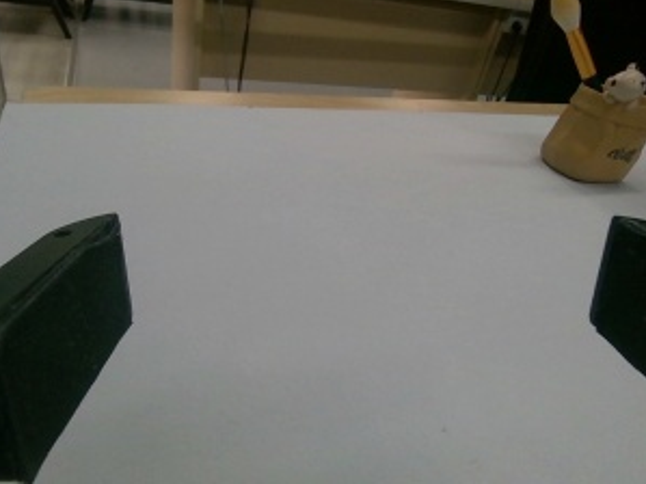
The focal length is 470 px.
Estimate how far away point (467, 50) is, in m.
1.804
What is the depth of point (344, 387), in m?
0.204
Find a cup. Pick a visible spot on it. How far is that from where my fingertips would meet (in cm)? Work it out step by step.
Where the fingertips would meet: at (353, 233), depth ~ 11.2 cm
Cup: at (595, 141), depth ~ 41.9 cm
Ahead = object depth - fingertip depth = 41.9 - 11.2 = 30.7 cm
Right of the fingertips ~ 24.5 cm
Down from the fingertips ~ -7.7 cm
Straight-line distance = sqrt(ahead**2 + right**2 + down**2) = sqrt(30.7**2 + 24.5**2 + (-7.7)**2) = 40.0 cm
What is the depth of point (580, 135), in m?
0.424
